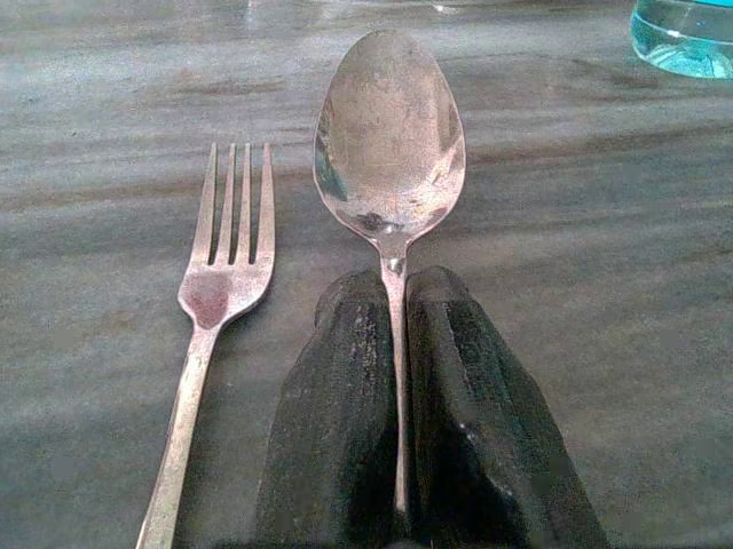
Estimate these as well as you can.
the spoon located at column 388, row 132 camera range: 4.9 in
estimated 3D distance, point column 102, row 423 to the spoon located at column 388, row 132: 3.8 in
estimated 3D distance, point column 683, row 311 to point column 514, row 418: 3.3 in
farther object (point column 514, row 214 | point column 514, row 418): point column 514, row 214
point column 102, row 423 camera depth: 3.8 in
